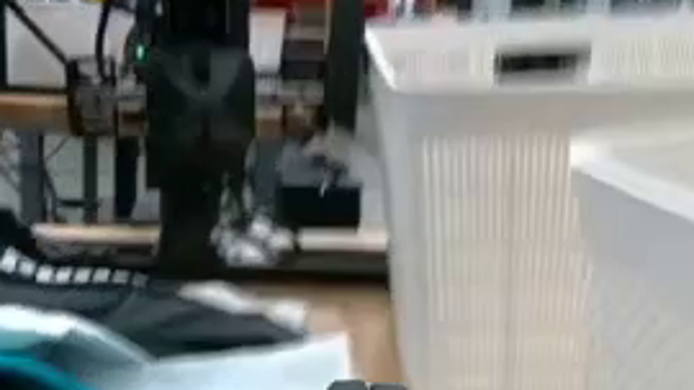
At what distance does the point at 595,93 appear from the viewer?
15.13 inches

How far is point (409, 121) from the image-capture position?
1.282ft

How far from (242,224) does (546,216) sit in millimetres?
431

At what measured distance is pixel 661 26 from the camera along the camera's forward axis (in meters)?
0.72

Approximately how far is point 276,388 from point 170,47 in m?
0.30

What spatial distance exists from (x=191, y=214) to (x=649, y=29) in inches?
16.46

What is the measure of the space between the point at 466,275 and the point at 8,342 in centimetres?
21.8

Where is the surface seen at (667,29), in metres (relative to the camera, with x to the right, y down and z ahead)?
(0.261, -0.133, 0.721)

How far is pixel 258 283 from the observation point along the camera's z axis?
79.8cm

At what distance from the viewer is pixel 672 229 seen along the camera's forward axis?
205mm

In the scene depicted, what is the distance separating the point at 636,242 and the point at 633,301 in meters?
0.02

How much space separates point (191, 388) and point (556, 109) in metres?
0.20

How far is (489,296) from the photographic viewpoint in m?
0.42

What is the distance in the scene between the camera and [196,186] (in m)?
0.74

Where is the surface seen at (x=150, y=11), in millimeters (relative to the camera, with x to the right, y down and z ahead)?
(-139, -127, 589)

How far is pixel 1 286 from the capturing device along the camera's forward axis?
1.172ft

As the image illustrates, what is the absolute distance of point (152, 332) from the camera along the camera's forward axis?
37.1 centimetres

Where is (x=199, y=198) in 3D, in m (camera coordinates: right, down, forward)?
(-0.134, 0.004, 0.743)
